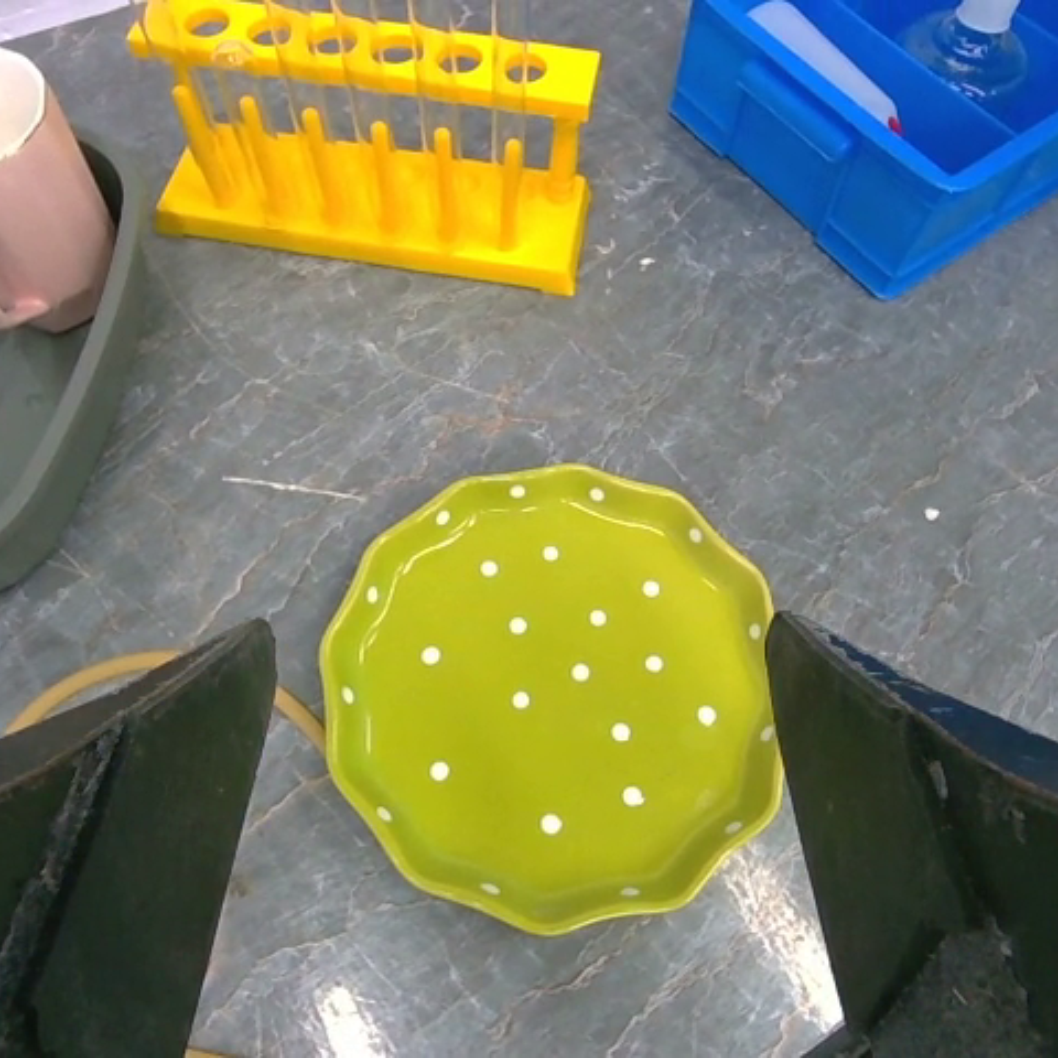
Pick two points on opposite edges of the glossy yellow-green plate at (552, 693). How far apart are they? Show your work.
Real size ≈ 19.2 cm
Opposite edges: (537, 471), (563, 933)
Apparent size = √((563 − 537)² + (933 − 471)²) = 463 px
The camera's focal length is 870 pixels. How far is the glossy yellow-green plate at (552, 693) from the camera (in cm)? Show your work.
Distance = focal length × real size ÷ apparent size = 870 × 19.2 ÷ 463 = 36.1 cm
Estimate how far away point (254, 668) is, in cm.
13.8
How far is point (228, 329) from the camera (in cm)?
45.3
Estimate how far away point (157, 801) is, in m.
0.10
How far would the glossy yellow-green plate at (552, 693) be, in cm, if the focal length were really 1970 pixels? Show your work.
Distance = focal length × real size ÷ apparent size = 1970 × 19.2 ÷ 463 = 81.7 cm
